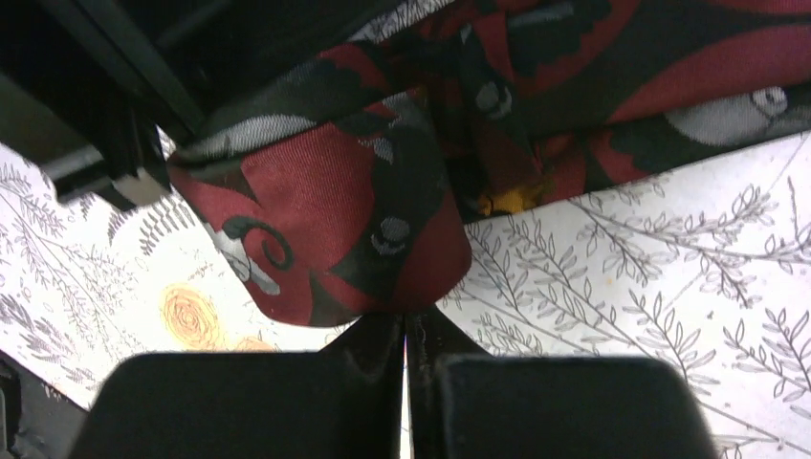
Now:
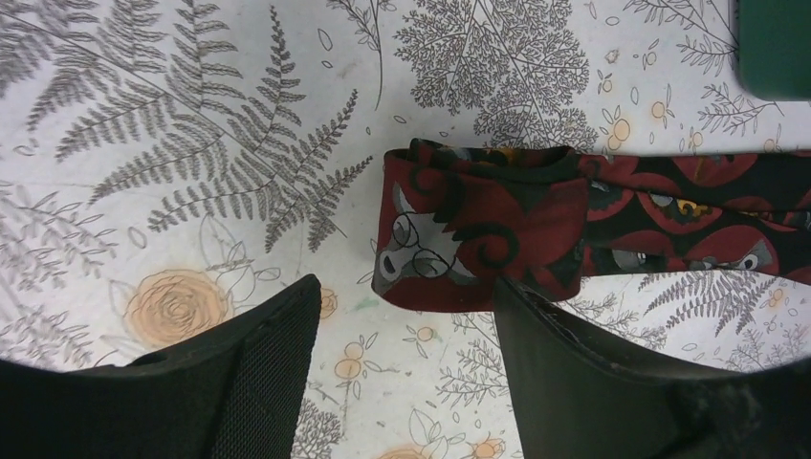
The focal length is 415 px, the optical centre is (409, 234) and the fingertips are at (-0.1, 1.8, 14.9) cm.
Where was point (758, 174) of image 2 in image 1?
out of view
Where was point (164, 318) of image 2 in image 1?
[183, 327]
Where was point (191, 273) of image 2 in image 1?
[181, 284]
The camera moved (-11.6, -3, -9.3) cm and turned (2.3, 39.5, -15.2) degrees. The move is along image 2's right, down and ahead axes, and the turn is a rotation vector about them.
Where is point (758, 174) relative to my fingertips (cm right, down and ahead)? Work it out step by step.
Same point in image 1: out of view, so can't triangulate
Estimated depth ~ 23.7 cm
Right of the camera ~ 20.3 cm
Down from the camera ~ -3.5 cm
From the fingertips = (right, down, depth) - fingertips = (20.3, -3.5, 23.7) - (-0.1, 1.8, 14.9) = (20.4, -5.3, 8.8) cm
Would the fingertips close on that exact spot? no
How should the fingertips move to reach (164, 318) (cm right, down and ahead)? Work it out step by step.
Same point in image 1: (183, 327)
Lens distortion: small
Corrected for the turn = (183, 327) rotated by (-2.3, -39.5, 15.2) degrees = (-705, 261)
Shift in x = -705 - 164 = -869 px
Pixels from centre = -705 - 409 = -1114 px
Depth = (focal length * move right - pixels from centre * move ahead) / shift = (415 * (-11.6) - (-1114) * (-9.3)) / (-869) = (-4814 - 10360.2) / (-869) = -15174.2 / (-869) = 17.5 cm
Right of the camera ~ -10.5 cm
Down from the camera ~ 3.6 cm
From the fingertips = (right, down, depth) - fingertips = (-10.5, 3.6, 17.5) - (-0.1, 1.8, 14.9) = (-10.4, 1.8, 2.6) cm
Would the fingertips close on that exact spot? no
